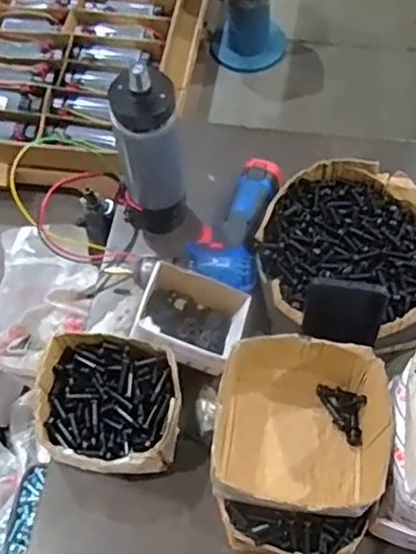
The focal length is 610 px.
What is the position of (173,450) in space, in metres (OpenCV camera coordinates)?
(-0.039, 0.195, 0.667)

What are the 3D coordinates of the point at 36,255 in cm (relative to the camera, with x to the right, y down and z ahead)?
(-38.7, -4.7, 139.1)

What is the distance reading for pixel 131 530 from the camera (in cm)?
62.9

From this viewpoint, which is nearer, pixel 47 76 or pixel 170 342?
pixel 170 342

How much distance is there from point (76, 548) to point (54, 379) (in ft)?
0.60

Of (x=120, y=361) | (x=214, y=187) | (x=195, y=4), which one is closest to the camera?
(x=120, y=361)

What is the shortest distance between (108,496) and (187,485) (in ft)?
0.28

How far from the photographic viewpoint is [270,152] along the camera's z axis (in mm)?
897

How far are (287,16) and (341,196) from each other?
151.9 centimetres

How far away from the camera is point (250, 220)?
77.9 centimetres

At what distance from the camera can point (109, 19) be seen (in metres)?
1.71

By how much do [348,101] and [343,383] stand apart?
3.763 ft

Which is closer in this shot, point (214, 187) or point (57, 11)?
point (214, 187)

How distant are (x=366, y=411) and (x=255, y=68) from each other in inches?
57.42

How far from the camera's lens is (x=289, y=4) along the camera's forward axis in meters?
2.10

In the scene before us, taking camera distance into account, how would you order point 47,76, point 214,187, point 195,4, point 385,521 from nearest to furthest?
1. point 385,521
2. point 214,187
3. point 47,76
4. point 195,4

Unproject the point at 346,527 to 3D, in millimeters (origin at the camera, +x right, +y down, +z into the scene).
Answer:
(130, 234, 545)

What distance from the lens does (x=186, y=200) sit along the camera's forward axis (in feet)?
2.80

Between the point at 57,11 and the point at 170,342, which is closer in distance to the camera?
the point at 170,342

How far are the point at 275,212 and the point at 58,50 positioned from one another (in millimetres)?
1142

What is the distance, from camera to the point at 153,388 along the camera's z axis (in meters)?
0.66

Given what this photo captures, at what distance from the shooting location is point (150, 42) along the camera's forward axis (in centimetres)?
167.5

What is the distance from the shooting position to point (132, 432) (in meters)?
0.65
